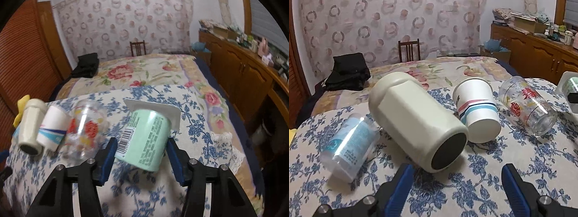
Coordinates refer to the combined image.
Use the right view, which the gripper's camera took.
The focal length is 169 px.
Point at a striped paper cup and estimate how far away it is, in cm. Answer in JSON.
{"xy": [477, 114], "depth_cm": 21.7}
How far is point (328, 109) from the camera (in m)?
0.672
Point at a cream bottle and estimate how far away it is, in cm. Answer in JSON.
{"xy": [415, 122], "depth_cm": 17.3}
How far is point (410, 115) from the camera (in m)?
0.177
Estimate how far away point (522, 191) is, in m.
0.082
